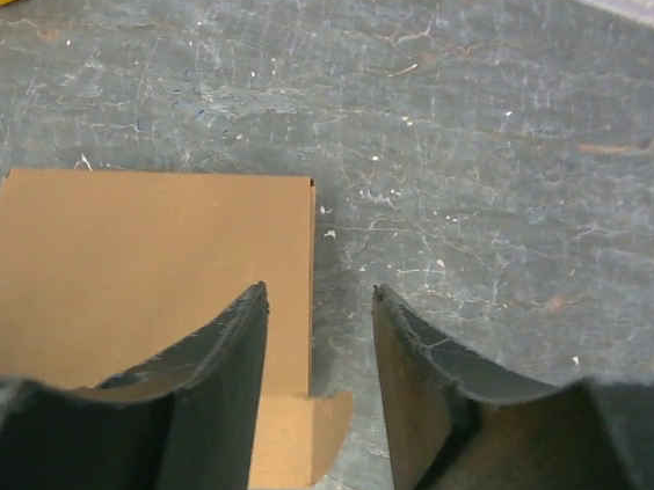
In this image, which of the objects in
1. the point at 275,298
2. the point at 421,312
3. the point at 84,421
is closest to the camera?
the point at 84,421

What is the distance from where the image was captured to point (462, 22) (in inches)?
19.12

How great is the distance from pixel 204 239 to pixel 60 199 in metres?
0.120

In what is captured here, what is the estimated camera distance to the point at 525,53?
485 millimetres

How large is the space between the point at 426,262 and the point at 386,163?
0.348ft

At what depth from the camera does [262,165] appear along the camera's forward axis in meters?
0.448

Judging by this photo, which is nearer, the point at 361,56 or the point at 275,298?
the point at 275,298

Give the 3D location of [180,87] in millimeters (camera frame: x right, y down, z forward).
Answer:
(-148, -160, 455)

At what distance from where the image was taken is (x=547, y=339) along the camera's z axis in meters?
0.440

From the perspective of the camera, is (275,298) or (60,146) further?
(60,146)

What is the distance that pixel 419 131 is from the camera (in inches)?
18.25

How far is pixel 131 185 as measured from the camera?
0.367 m

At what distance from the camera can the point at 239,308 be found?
0.118 metres

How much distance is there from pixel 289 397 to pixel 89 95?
357 millimetres

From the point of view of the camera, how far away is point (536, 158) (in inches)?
18.42

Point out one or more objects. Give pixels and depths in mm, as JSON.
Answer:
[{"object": "paper box", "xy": [139, 267], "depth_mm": 345}, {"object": "grey table", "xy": [499, 151], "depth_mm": 466}]

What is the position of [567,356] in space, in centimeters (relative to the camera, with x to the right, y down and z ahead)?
(23.4, 10.8, 43.9)

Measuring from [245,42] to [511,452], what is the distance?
49.0 centimetres
